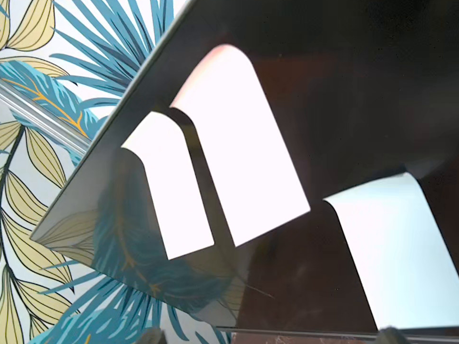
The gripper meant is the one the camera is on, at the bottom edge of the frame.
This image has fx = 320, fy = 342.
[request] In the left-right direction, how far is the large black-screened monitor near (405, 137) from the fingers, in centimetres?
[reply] Right: 5.7cm
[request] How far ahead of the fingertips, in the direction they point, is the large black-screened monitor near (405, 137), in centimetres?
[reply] Roughly 6.5cm
